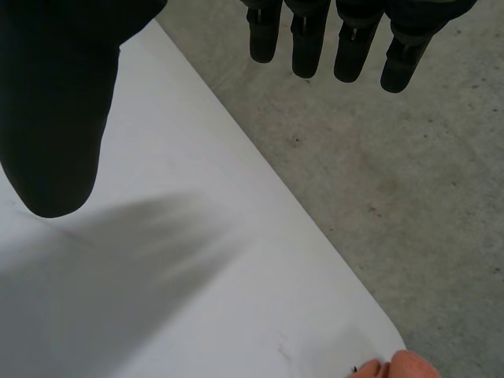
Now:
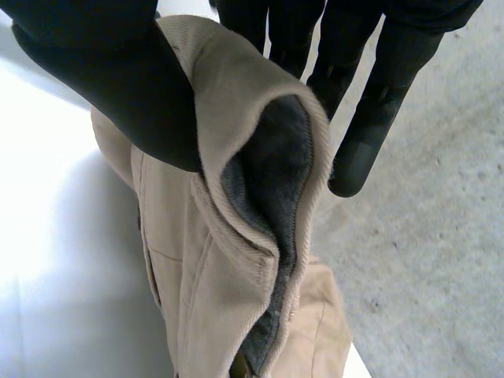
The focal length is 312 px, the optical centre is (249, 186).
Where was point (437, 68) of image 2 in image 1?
out of view
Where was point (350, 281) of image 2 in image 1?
[272, 124]
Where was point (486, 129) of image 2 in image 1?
out of view
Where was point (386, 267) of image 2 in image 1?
[302, 104]
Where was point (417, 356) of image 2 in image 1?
[333, 173]
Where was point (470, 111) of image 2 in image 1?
out of view
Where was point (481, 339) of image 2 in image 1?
[379, 145]
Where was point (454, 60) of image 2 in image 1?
out of view
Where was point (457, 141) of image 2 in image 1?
out of view
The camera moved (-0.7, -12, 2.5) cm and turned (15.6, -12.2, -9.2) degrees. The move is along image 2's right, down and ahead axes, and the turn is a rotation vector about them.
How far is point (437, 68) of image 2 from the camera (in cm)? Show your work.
Match in image 1: out of view, so can't triangulate
Estimated depth ≈ 60.1 cm
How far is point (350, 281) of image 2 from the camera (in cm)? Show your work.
Match in image 1: (272, 124)
Lens distortion: small
Corrected for the turn = (272, 124) rotated by (-15.6, 12.2, 9.2) degrees = (343, 219)
Disparity in y = 219 − 281 = -62 px
Pixels from centre = 219 − 186 = 33 px
Depth = (focal length × move down − pixels from centre × move ahead) ÷ disparity = (312 × (-12) − 33 × 2.5) ÷ (-62) = (-3744 − 82.5) ÷ (-62) = -3826.5 ÷ (-62) = 61.7 cm
